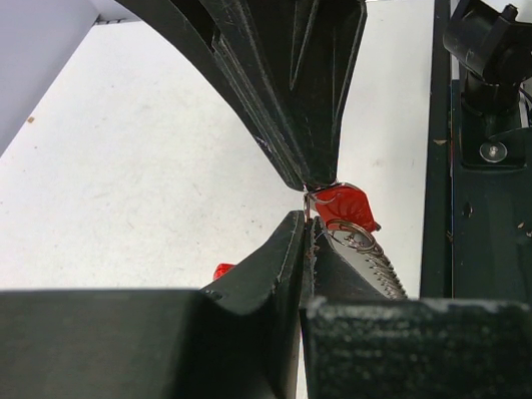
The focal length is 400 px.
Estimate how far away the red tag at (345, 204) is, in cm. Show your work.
Physical size ≈ 1.4 cm
Opposite edges: (343, 219), (350, 185)
Size in the image = sqrt((350 - 343)^2 + (219 - 185)^2) = 35 px
Distance = focal length * physical size / size in the image = 400 * 1.4 / 35 = 16.0 cm
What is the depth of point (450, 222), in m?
0.444
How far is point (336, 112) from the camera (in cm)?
15.5
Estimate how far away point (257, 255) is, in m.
0.102
